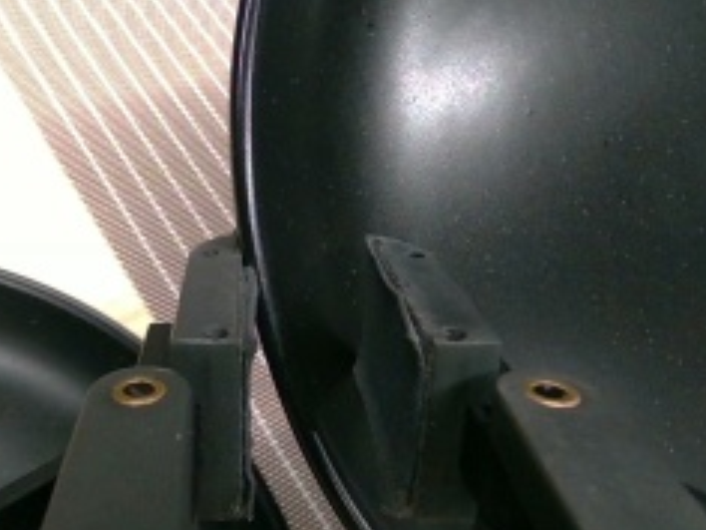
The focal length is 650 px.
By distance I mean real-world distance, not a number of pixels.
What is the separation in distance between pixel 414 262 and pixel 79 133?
19.3 cm

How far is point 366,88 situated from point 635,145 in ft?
0.266

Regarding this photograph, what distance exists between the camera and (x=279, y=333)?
3.83 inches

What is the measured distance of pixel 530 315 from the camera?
151mm

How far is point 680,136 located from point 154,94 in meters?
0.198

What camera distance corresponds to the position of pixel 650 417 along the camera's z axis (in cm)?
16.0

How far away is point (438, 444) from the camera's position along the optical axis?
3.15 inches

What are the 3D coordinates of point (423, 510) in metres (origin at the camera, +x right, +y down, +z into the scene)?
(0.008, 0.030, 0.081)

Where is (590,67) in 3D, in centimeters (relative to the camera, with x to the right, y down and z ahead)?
(5.8, -4.9, 17.1)

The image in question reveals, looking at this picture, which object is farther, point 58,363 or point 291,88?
point 58,363

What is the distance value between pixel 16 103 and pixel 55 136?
2.1cm

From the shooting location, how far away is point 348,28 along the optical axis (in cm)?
12.6

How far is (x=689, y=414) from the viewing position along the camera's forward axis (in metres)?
0.166

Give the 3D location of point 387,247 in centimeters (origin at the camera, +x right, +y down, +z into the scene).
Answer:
(0.5, -0.3, 10.9)

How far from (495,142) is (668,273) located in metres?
0.059

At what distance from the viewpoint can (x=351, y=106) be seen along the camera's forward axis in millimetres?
129

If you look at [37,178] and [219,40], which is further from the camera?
[219,40]

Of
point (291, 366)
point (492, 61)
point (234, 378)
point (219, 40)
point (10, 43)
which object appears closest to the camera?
point (234, 378)

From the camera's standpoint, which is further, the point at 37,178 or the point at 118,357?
the point at 37,178

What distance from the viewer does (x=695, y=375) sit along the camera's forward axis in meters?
0.171

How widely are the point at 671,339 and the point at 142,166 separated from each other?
0.617 feet

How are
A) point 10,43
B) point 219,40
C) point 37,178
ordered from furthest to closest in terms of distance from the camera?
point 219,40, point 10,43, point 37,178

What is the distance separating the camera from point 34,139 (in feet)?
0.765
